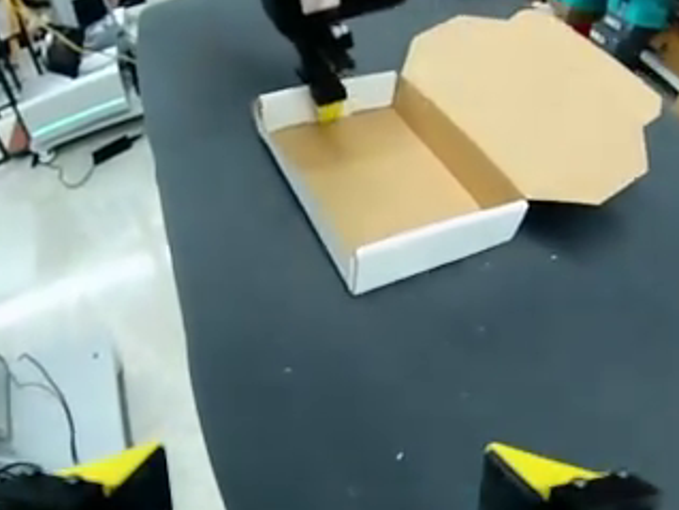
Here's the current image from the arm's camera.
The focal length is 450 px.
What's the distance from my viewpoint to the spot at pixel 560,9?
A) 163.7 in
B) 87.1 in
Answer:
B
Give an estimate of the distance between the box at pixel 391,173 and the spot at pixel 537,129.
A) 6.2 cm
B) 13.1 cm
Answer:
B
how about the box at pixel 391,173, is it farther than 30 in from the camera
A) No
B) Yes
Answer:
A
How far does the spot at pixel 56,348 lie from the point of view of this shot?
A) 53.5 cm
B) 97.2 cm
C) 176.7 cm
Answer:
B
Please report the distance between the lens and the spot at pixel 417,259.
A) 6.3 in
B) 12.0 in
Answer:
B
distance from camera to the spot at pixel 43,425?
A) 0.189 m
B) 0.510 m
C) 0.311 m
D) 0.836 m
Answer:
D
